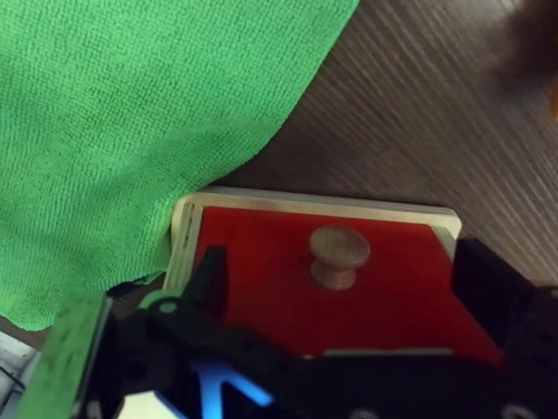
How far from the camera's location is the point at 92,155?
20.2cm

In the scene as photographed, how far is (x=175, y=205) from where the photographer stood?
8.57 inches

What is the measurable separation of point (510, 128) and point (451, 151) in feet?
0.090

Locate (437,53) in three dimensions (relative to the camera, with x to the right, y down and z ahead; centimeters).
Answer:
(6.8, -6.7, 18.6)

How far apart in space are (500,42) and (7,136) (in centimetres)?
22.6

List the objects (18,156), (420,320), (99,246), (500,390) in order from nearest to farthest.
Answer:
(500,390)
(420,320)
(18,156)
(99,246)

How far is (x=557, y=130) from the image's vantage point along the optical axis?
20.6 centimetres

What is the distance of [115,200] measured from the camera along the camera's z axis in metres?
0.217

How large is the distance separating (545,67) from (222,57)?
0.463ft

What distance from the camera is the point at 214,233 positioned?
0.640 feet

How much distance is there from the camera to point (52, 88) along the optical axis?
0.188m

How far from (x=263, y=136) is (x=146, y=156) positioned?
0.057m

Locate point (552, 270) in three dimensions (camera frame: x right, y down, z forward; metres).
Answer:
(0.159, 0.036, 0.253)

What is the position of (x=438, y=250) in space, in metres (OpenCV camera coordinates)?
(0.076, 0.020, 0.205)

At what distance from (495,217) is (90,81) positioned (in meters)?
0.213

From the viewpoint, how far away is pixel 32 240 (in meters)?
0.226

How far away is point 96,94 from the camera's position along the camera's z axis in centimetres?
18.8

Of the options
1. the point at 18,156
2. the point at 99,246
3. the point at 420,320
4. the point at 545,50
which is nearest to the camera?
the point at 420,320

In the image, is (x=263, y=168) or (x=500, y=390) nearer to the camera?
(x=500, y=390)

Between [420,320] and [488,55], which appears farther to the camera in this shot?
[488,55]

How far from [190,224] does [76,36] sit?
9.4cm

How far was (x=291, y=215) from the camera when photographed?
0.214 meters
